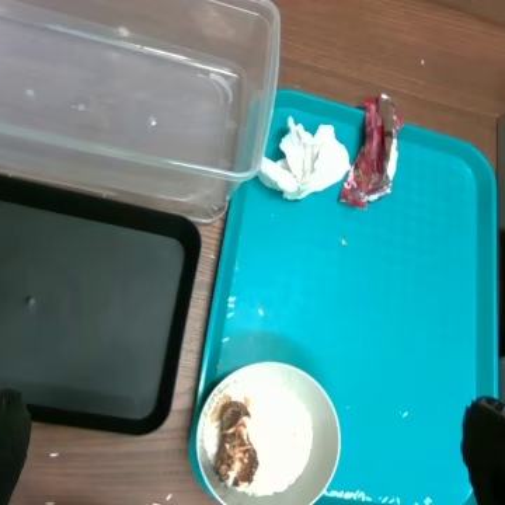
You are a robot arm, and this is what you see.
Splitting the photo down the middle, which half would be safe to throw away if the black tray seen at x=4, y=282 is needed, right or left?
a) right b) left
a)
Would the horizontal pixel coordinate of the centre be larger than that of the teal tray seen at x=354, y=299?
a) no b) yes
a)
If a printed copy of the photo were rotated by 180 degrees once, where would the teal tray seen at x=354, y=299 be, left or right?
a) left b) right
a)
